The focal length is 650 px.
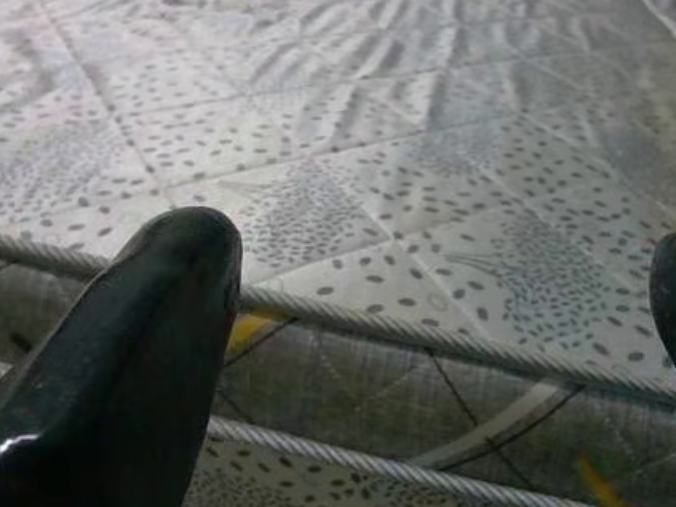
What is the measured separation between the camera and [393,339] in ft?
1.04

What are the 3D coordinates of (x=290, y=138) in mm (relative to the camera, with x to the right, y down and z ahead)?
(-33, -81, 454)

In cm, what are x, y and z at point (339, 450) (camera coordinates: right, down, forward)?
(0.2, 9.8, 33.2)

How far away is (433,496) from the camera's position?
1.106ft

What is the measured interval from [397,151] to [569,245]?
0.14 metres

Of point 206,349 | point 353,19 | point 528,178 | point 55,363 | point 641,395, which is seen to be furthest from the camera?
point 353,19

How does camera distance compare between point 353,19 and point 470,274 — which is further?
point 353,19

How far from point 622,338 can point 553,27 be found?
0.49m

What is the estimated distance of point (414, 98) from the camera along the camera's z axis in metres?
0.52

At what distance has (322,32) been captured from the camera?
625mm

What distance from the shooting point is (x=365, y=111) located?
497 mm

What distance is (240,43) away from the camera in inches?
23.12

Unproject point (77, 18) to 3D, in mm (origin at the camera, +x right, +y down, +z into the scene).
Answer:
(-238, -217, 610)

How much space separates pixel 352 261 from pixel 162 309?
0.923ft

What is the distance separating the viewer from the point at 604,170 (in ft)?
1.49

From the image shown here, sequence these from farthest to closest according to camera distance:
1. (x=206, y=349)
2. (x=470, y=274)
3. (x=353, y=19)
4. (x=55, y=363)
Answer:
(x=353, y=19) → (x=470, y=274) → (x=206, y=349) → (x=55, y=363)

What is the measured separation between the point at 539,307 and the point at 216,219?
0.883ft

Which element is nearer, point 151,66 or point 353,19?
point 151,66

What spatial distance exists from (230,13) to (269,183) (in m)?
0.32

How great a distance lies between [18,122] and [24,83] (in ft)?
0.21

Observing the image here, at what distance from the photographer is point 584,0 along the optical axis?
0.80 metres

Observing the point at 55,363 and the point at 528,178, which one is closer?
the point at 55,363

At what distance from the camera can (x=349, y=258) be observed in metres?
0.36
